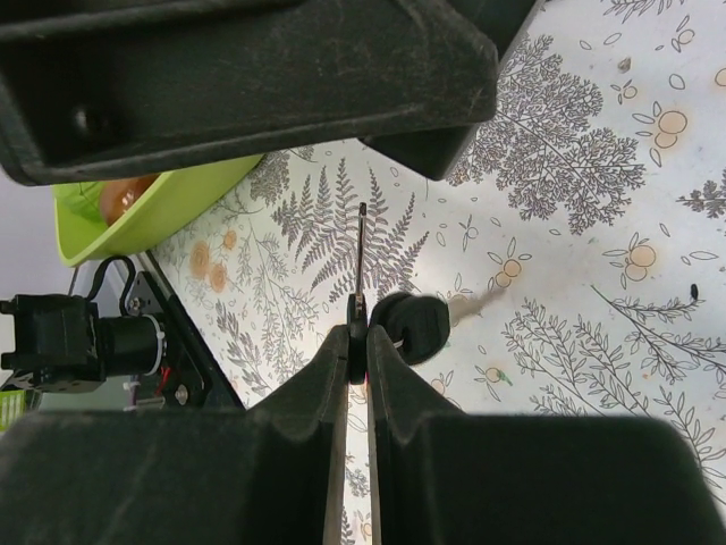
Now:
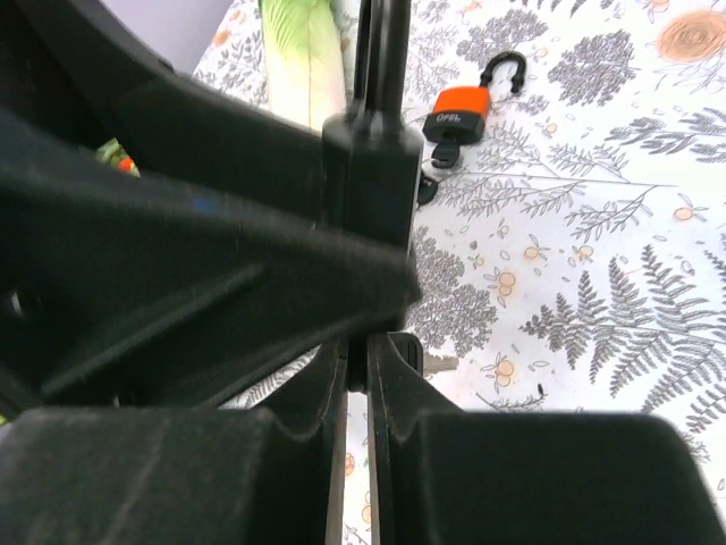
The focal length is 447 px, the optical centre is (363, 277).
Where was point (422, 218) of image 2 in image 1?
[546, 22]
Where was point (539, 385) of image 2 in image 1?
[693, 286]
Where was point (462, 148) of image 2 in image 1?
out of view
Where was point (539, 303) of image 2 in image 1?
[721, 163]
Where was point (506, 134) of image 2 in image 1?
out of view
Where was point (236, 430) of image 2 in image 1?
on the gripper
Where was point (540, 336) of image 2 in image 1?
[713, 214]
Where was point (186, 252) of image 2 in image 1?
out of view
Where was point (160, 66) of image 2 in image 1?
out of view
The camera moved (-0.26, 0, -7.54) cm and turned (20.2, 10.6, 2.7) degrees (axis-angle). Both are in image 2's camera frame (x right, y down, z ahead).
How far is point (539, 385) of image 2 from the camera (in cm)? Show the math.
Match in image 1: (693, 286)
Lens distortion: small
Corrected for the turn = (693, 286) rotated by (-20.2, -10.6, -2.7) degrees = (598, 428)
Shift in x = 598 - 539 = 59 px
Pixels from centre = 598 - 363 = 235 px
Depth = (focal length · move right - pixels from centre · move ahead) / shift = (447 · (-0.26) - 235 · (-7.54)) / 59 = (-116.22 - (-1771.9)) / 59 = 1655.68 / 59 = 28.1 cm
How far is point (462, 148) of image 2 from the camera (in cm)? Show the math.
Match in image 1: out of view, so can't triangulate
Depth ≈ 35.7 cm
